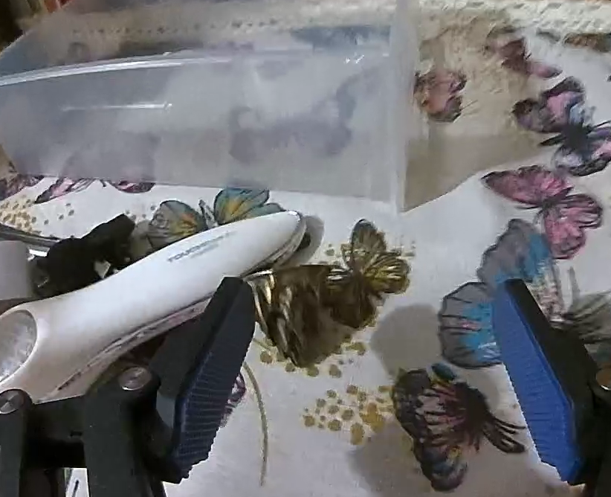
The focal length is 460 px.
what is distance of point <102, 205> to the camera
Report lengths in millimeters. 229 mm
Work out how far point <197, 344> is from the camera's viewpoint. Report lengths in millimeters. 90 mm
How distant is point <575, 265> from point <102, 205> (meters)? 0.227 m
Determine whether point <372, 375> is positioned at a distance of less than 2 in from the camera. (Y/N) N
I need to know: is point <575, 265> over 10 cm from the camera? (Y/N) Y
